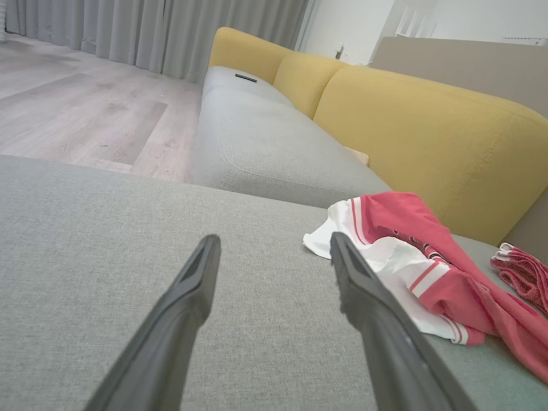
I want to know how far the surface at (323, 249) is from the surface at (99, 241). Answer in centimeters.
24.1 cm
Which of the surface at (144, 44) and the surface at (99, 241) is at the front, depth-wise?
the surface at (99, 241)
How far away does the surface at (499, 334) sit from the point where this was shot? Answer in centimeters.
28.0 cm
